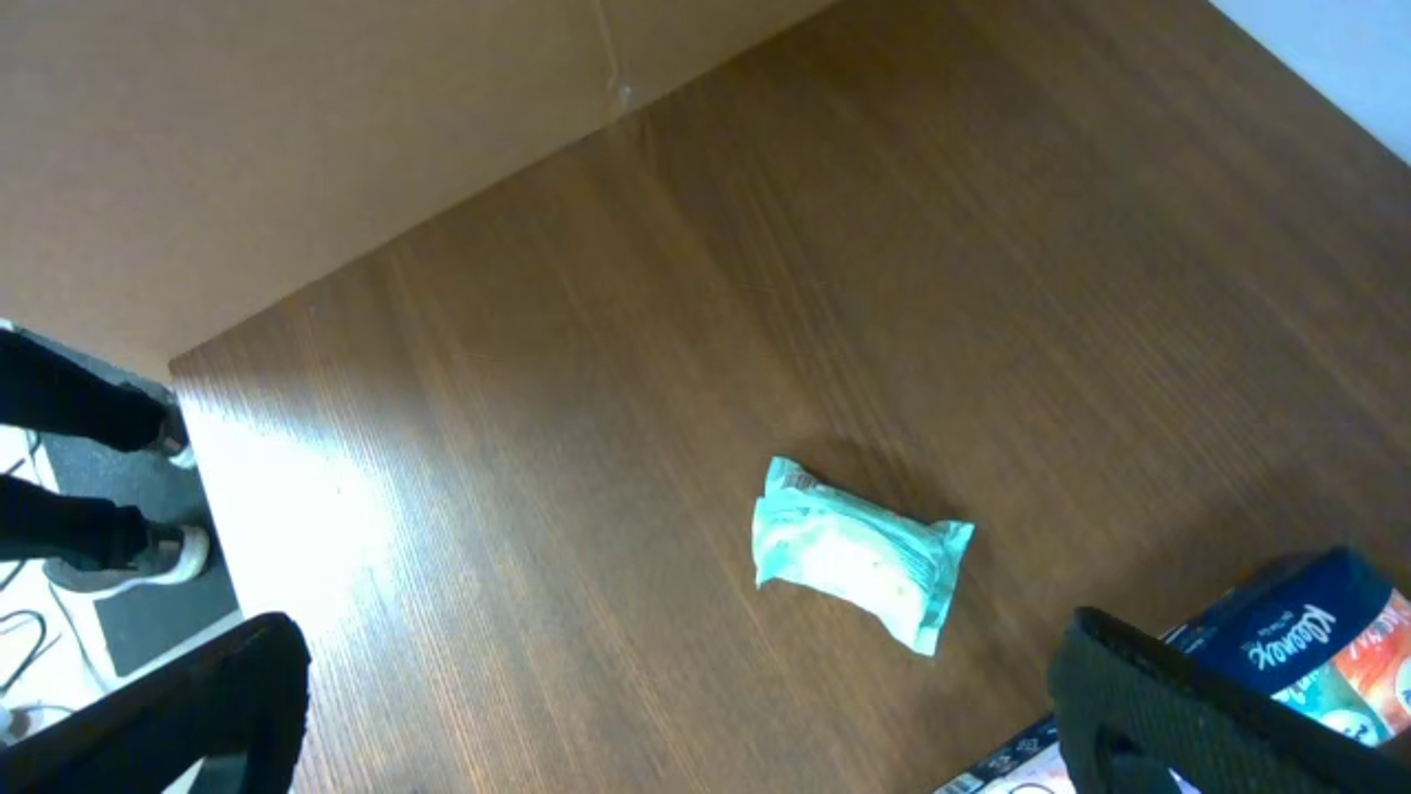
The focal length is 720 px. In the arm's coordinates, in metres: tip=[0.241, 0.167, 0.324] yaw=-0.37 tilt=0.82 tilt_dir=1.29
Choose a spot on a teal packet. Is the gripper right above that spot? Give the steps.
Teal packet: pixel (841, 548)
Spot straight below the gripper: (761, 664)
Error right in the picture ~ 0.046 m
Error up in the picture ~ 0.060 m
Picture right, in the arm's axes = (cos(yaw), sin(yaw)) = (cos(-0.37), sin(-0.37)) = (0.932, -0.362)
Picture up, in the arm's axes = (-sin(yaw), cos(yaw)) = (0.362, 0.932)
Move = error right * picture right + error up * picture up = 0.046 * (0.932, -0.362) + 0.060 * (0.362, 0.932) = (0.065, 0.039) m
Goal = tip + move = (0.241, 0.167) + (0.065, 0.039) = (0.306, 0.206) m
Distance to move = sqrt(0.065**2 + 0.039**2) = 0.076 m
Lined up (within 0.02 m)? 0.076 >= 0.02, so no
